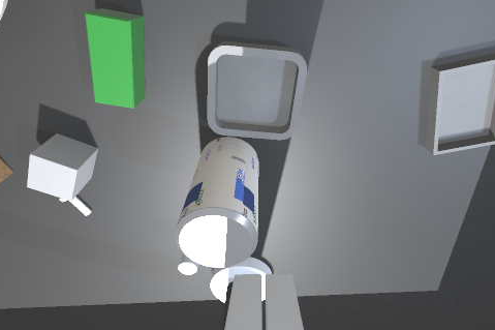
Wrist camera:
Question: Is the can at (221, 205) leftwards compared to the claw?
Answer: Yes

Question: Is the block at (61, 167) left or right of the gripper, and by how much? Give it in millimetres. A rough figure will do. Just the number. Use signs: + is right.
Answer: -197

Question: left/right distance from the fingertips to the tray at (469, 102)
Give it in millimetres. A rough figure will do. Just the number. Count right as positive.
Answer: +212

